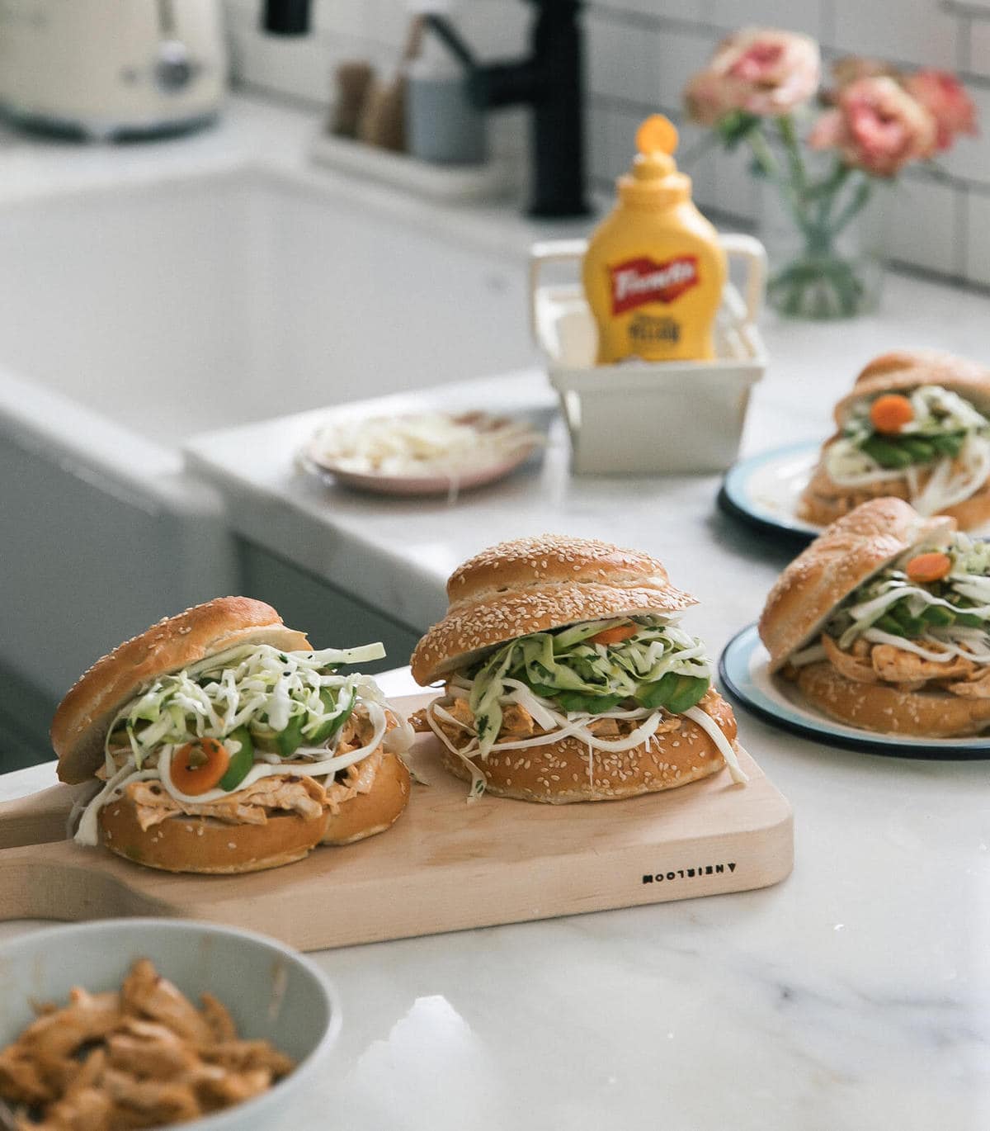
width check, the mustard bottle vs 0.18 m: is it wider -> No.
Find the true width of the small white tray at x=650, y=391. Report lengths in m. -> Around 0.15 m.
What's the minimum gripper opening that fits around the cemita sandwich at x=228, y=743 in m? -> Around 0.11 m.
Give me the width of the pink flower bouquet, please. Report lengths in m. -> Around 0.19 m.
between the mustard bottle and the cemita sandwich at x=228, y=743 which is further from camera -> The mustard bottle.
